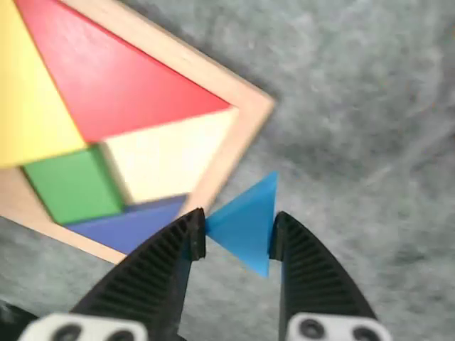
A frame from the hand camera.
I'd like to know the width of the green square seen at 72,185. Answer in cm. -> approximately 3.8 cm
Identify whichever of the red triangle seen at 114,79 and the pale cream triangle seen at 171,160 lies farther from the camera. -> the pale cream triangle
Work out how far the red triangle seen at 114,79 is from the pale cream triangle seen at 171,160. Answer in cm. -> approximately 4.3 cm
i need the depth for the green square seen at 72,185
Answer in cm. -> approximately 15.3 cm
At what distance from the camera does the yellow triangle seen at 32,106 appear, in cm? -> approximately 13.6 cm
